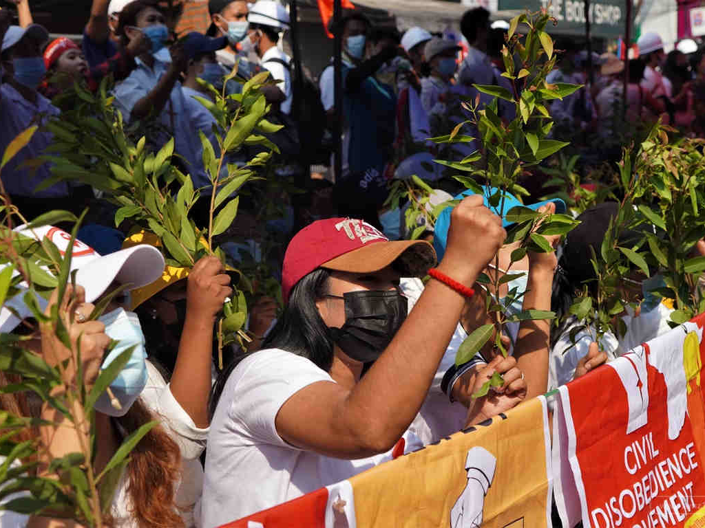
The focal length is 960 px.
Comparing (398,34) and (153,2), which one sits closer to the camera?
(153,2)

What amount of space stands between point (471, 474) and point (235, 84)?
3.95 metres

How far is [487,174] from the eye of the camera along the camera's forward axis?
236 cm

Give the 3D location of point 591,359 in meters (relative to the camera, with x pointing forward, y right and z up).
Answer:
(2.80, 0.69, -0.28)

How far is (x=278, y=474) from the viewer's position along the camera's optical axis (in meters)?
2.16

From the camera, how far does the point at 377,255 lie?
2.36 m

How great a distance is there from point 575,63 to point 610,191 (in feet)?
20.9

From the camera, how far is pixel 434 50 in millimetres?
8082

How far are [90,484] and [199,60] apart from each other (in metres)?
4.44

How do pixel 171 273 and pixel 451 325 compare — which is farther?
pixel 171 273

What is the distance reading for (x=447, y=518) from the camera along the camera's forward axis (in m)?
2.15

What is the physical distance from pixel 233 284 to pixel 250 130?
537 mm

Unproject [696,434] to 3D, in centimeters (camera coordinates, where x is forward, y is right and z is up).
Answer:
(311, 110, -55)

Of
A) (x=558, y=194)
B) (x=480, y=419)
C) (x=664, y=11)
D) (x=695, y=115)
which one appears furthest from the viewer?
(x=664, y=11)

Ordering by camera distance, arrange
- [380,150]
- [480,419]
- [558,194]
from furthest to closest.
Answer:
[380,150]
[558,194]
[480,419]

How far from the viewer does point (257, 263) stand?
3.91 meters

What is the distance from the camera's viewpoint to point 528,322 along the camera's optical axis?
2727 millimetres

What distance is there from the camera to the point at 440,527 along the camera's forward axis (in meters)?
2.13

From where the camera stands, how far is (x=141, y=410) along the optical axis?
89.2 inches

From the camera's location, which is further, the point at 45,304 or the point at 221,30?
the point at 221,30

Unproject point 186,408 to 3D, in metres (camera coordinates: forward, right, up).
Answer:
(2.55, -0.44, -0.39)

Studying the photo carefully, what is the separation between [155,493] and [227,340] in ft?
2.51

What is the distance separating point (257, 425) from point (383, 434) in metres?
0.36
